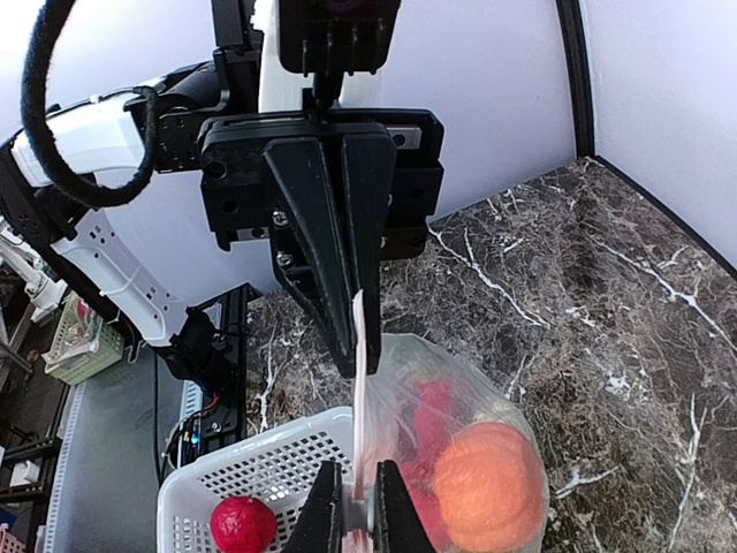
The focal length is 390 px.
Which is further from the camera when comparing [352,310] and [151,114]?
[151,114]

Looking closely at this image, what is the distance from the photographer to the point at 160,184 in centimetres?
59.5

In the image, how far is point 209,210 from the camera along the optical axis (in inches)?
6.13

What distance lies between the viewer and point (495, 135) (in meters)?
0.637

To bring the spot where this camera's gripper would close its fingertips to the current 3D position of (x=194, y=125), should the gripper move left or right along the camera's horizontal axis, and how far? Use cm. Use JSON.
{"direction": "left", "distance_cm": 9.8}

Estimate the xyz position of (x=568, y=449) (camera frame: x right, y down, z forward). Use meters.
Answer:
(0.218, 0.178, 0.341)

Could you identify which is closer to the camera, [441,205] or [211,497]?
[211,497]

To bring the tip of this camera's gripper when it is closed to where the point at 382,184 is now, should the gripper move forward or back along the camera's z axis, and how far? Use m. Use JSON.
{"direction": "forward", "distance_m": 0.034}

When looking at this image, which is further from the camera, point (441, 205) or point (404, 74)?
point (441, 205)

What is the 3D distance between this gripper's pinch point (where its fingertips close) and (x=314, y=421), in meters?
0.286

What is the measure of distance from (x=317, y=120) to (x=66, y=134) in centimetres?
24.5

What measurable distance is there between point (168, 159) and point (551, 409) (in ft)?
1.405

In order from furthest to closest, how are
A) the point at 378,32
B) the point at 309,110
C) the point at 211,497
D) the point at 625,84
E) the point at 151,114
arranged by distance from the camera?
the point at 625,84 > the point at 211,497 > the point at 151,114 > the point at 309,110 > the point at 378,32

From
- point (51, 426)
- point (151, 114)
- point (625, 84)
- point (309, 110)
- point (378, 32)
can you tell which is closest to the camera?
point (378, 32)

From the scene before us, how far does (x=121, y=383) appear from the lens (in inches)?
27.04

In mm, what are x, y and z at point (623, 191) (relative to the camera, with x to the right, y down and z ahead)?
(441, -142, 542)

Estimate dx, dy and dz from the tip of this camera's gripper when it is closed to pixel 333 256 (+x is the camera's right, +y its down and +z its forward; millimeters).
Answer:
(-8, -58, 23)

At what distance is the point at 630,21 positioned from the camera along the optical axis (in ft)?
1.281

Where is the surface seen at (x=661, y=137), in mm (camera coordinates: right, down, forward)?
(463, -213, 452)

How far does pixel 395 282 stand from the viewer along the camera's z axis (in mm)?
602

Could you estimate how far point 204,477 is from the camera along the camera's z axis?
371mm

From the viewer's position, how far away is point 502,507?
0.171 meters

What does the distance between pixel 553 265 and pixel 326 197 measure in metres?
0.478

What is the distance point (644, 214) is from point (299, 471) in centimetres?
60.0

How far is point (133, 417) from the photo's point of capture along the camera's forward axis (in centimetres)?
60.7

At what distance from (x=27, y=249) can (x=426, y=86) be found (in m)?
1.264

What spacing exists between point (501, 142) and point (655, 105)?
285mm
